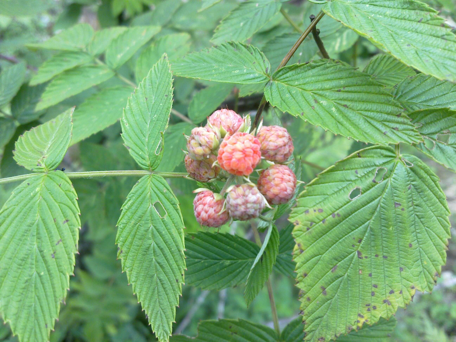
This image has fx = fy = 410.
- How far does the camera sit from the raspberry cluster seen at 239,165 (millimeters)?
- roughly 108 mm
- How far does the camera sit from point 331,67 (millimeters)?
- roughly 120 mm
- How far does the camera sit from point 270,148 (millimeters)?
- roughly 116 mm
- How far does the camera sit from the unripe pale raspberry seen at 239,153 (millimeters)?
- roughly 108 mm
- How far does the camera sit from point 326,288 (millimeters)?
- roughly 111 mm
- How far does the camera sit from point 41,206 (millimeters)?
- roughly 122 mm
